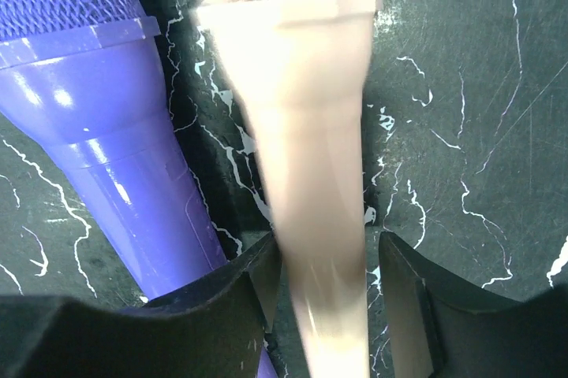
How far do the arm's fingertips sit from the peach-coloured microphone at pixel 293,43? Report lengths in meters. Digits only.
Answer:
0.085
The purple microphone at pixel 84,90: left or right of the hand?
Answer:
left
